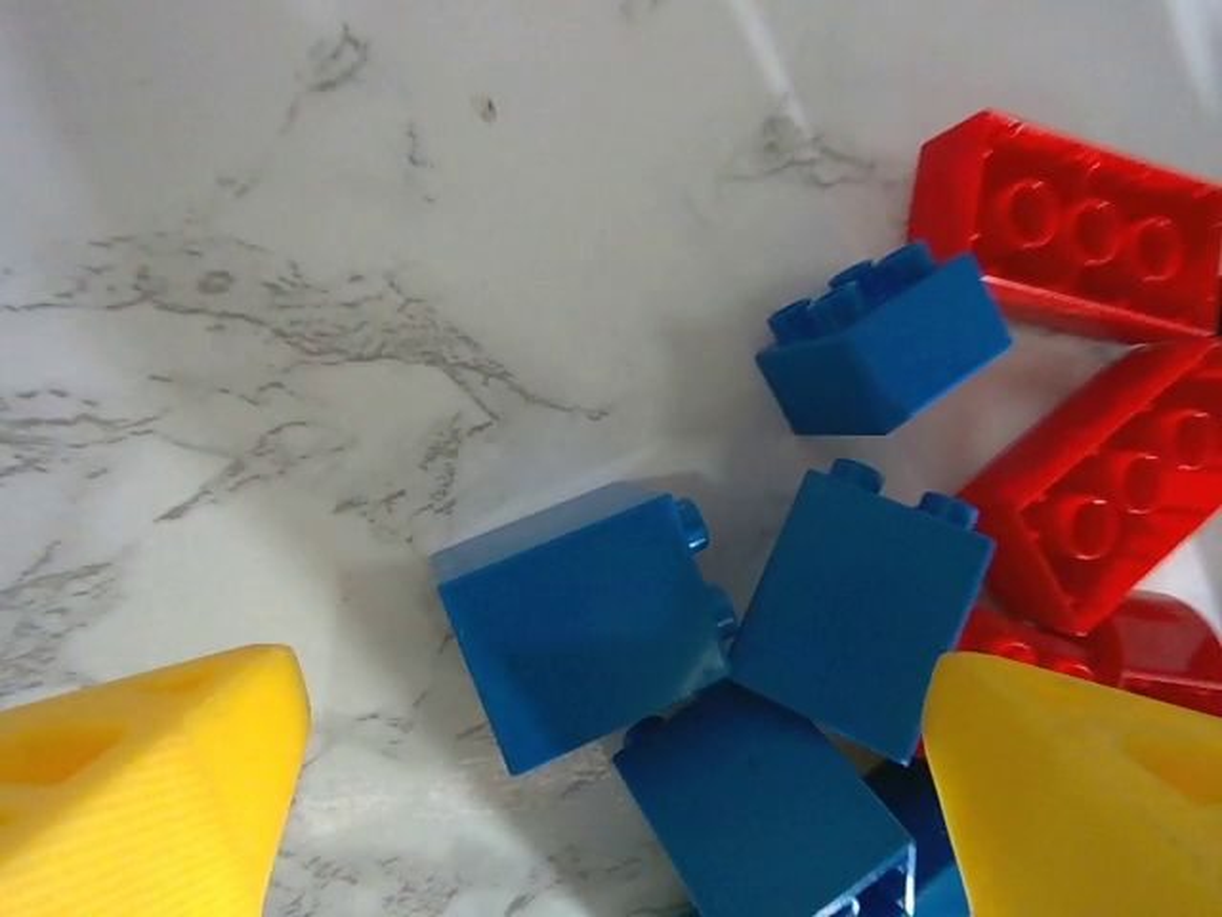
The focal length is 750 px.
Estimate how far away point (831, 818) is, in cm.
11.3
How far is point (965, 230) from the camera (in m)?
0.14
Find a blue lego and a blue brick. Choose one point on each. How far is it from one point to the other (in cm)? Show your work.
Blue lego: pixel (863, 354), depth: about 12.4 cm
Blue brick: pixel (871, 577), depth: about 12.2 cm
Difference across the image: about 3.7 cm
Depth difference = 12.4 - 12.2 = 0.2 cm
Total distance = sqrt(difference across the image^2 + depth difference^2) = sqrt(3.7^2 + 0.2^2) = 3.7 cm
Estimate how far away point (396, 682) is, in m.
0.14
